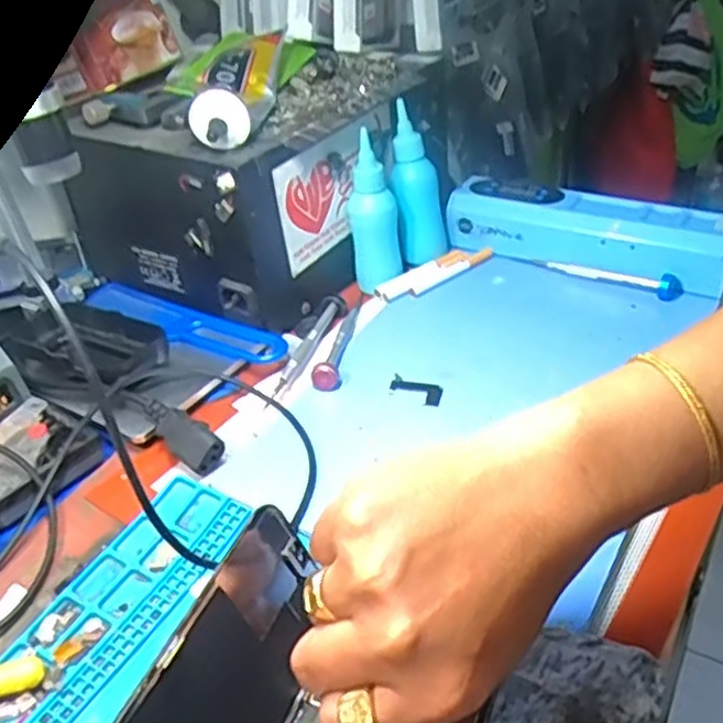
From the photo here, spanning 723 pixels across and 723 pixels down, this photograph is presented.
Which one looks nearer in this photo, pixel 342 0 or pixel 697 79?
pixel 342 0

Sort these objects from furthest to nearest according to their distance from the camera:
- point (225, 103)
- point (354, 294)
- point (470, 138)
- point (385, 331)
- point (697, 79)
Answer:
point (697, 79) → point (470, 138) → point (354, 294) → point (385, 331) → point (225, 103)

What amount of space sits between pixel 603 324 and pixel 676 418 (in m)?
0.26

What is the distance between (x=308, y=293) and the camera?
0.55 metres

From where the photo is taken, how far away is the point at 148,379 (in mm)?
485

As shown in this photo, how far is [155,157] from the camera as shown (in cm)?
49.8

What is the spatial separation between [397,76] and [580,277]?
0.647 feet

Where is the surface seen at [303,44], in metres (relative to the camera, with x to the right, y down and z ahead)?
(-0.046, -0.249, 0.608)

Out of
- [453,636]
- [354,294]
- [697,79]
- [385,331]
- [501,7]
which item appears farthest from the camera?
[697,79]

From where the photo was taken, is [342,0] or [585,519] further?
[342,0]

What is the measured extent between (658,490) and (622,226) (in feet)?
1.02

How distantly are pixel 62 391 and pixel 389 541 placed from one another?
1.054 ft

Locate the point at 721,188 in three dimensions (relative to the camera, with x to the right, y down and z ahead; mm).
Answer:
(967, -464, 2052)

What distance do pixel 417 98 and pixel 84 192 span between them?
261 millimetres

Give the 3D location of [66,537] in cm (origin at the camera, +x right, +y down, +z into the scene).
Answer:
(-15.6, 9.3, 41.2)

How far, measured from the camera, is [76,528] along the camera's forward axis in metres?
0.41

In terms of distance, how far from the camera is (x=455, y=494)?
0.27m

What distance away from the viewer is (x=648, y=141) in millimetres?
1485

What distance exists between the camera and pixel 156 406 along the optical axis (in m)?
0.46

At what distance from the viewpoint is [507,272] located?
578 mm

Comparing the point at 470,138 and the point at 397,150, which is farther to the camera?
the point at 470,138

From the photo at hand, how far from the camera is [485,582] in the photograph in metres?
0.26

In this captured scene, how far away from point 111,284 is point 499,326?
0.30m
